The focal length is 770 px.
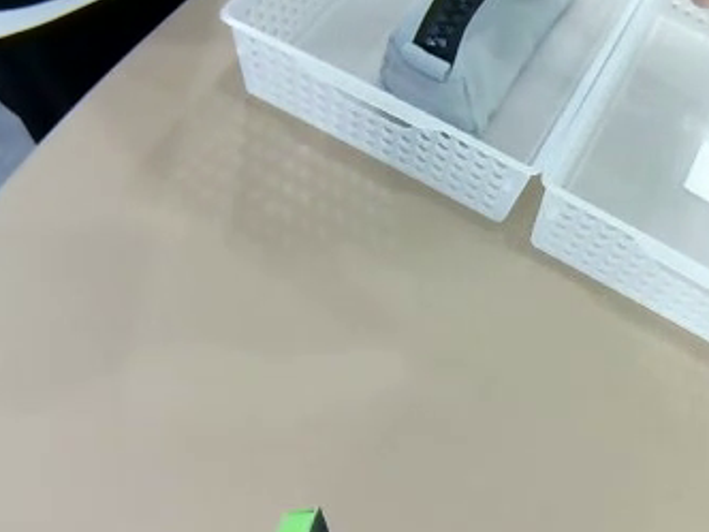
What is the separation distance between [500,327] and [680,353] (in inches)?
4.54

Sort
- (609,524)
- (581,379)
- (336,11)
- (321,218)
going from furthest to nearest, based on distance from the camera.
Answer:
(336,11), (321,218), (581,379), (609,524)

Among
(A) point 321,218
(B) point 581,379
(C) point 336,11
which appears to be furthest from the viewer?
(C) point 336,11

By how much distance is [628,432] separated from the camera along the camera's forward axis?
42.0cm

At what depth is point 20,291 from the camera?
0.442 meters

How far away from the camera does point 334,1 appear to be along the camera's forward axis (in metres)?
0.555

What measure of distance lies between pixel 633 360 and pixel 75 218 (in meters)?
0.353

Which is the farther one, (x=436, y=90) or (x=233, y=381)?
(x=436, y=90)

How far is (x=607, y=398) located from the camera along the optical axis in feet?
1.407

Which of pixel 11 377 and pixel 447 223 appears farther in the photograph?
pixel 447 223

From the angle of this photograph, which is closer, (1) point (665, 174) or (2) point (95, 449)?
(2) point (95, 449)

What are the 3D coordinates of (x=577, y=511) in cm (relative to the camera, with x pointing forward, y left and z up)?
(39.7, -12.0, -13.5)

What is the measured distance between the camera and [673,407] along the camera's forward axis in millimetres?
428

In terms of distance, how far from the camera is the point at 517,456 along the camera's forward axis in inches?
16.22

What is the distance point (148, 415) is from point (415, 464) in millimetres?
149

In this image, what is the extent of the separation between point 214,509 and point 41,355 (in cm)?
13.6

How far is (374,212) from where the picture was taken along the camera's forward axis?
0.478 metres

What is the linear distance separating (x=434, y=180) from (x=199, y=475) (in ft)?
0.742

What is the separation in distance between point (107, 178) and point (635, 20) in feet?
1.199

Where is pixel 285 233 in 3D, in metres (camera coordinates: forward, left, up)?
(0.468, 0.042, 0.019)

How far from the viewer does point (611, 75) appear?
48.8 cm

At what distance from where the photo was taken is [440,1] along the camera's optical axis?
1.478 ft

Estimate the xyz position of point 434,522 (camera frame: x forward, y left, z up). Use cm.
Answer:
(39.3, -4.0, -13.5)
